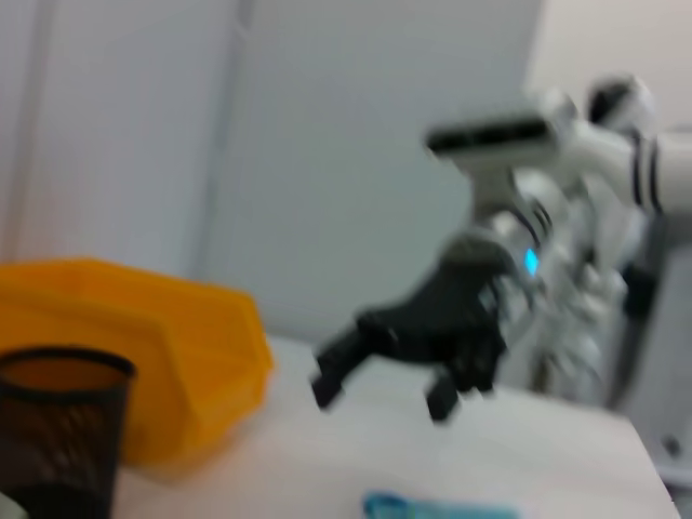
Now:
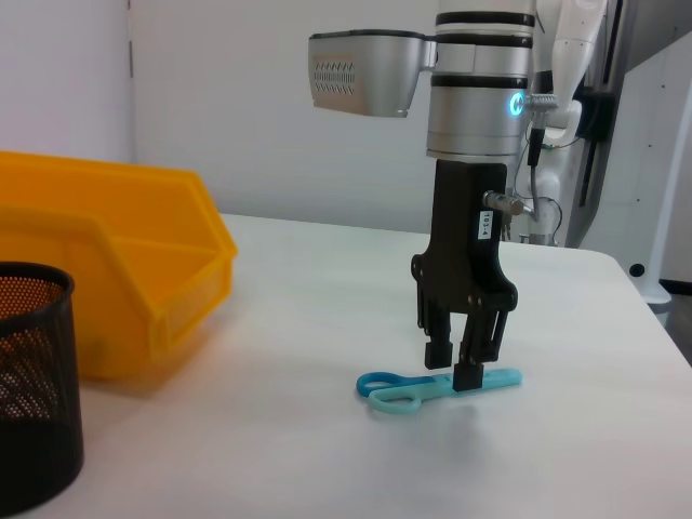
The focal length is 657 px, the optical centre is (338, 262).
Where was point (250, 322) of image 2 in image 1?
[274, 434]
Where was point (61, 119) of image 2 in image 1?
[143, 234]
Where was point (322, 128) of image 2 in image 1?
[367, 268]
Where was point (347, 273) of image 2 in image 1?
[370, 403]
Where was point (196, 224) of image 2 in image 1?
[241, 337]
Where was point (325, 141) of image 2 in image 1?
[369, 280]
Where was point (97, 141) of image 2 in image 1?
[169, 255]
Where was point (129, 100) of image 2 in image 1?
[202, 224]
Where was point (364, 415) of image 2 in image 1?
out of view
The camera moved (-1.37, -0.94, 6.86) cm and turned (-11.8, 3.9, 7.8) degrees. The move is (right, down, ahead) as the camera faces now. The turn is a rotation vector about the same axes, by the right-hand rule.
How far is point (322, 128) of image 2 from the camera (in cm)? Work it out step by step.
Same point in image 1: (367, 268)
Lens distortion: small
Corrected for the turn = (367, 268) rotated by (11.8, -3.9, -7.8) degrees = (314, 130)
Disparity in x = 314 - 322 = -8 px, too small to triangulate
Depth: about 85.4 cm
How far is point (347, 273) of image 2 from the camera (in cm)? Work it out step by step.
Same point in image 1: (370, 403)
Lens distortion: small
Corrected for the turn = (370, 403) rotated by (11.8, -3.9, -7.8) degrees = (334, 263)
Disparity in x = 334 - 347 = -13 px
Pixels from centre = 334 - 338 = -4 px
Depth = (focal length * move right - pixels from centre * move ahead) / disparity = (657 * (-1.37) - (-4) * 6.86) / (-13) = (-900.09 - (-27.44)) / (-13) = -872.65 / (-13) = 67.1 cm
